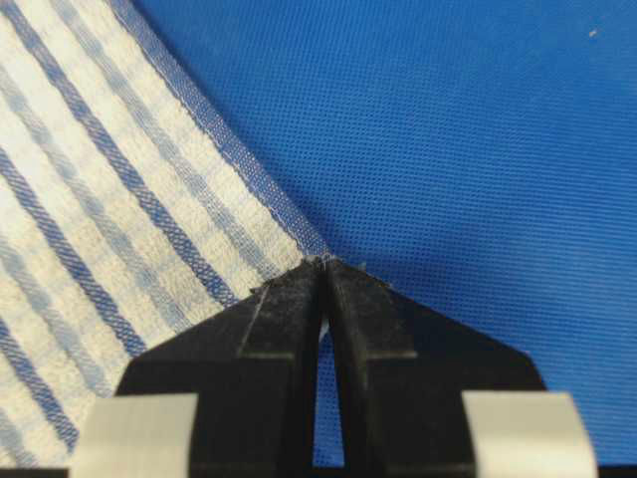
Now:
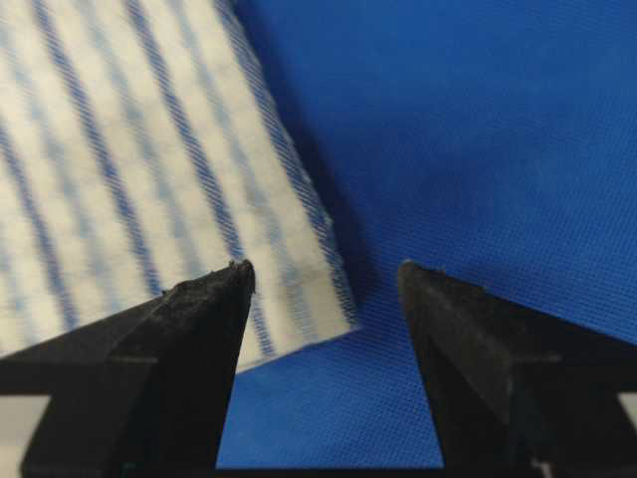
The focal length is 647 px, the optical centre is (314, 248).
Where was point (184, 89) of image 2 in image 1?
out of view
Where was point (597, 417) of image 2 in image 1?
on the gripper
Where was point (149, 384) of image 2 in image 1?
on the gripper
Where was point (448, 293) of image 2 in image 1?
on the gripper
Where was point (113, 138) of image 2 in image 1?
out of view
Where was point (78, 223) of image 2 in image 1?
out of view
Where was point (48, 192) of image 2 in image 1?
out of view
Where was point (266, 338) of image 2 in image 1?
out of view
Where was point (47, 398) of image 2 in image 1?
on the gripper
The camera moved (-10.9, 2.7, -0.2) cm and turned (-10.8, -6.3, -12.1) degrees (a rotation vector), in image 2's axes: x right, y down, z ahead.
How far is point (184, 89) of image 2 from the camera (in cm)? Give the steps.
In image 1: out of view, so can't triangulate
Depth by eye ≈ 19.1 cm
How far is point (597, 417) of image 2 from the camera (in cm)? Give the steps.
In image 1: it moves with the camera, so can't triangulate
Depth by eye ≈ 7.8 cm
